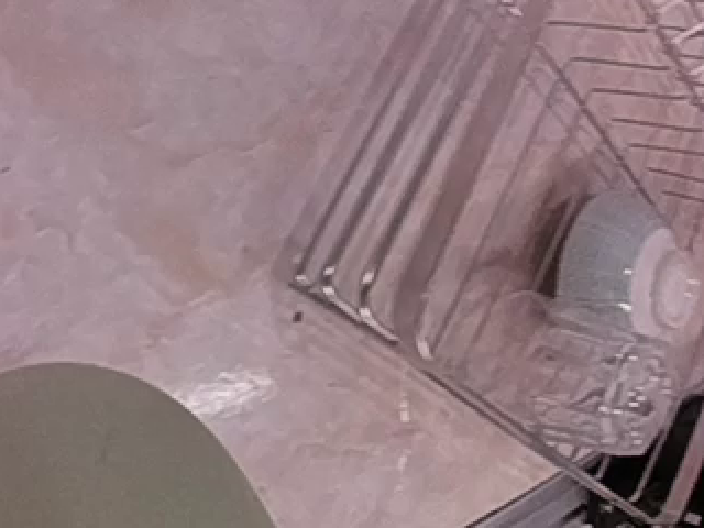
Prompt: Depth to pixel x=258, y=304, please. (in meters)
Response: 0.36 m

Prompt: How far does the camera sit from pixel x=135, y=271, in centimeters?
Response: 32 cm

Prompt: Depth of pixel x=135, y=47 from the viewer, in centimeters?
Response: 30 cm

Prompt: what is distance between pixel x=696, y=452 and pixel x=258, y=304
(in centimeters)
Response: 31 cm

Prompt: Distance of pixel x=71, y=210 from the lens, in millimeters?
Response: 294 mm

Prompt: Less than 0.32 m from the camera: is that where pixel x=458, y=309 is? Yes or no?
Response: no

